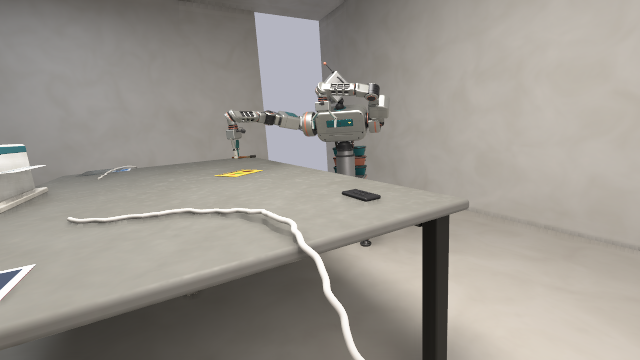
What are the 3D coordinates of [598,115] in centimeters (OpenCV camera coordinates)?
(208.2, -48.2, 212.0)

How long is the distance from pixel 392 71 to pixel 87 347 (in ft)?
13.103

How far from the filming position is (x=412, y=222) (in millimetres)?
843

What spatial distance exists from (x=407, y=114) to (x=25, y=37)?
189.32 inches

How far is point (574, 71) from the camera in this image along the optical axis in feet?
7.232

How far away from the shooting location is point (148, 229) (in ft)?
2.836

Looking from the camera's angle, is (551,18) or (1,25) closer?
(551,18)

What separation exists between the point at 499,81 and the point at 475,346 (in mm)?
2416

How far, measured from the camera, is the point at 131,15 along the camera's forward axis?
3.903 m

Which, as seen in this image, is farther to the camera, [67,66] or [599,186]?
[67,66]

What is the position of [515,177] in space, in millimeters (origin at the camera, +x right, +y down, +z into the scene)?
(1853, -24, 2687)

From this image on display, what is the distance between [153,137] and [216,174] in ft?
9.502

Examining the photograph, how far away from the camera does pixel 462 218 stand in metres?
2.933

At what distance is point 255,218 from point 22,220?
0.932 meters

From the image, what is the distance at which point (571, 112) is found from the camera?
2.256m

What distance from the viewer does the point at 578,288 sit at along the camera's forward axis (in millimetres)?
1646

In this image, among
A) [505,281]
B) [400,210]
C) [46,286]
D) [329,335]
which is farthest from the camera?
[505,281]

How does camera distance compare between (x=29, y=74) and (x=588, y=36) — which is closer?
(x=588, y=36)

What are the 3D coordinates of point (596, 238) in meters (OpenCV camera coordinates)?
(2.176, 0.460, 2.232)

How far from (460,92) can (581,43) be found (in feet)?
3.348

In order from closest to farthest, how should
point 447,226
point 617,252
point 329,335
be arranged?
point 447,226, point 329,335, point 617,252

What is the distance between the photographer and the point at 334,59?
502.0cm

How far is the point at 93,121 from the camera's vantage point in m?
3.848
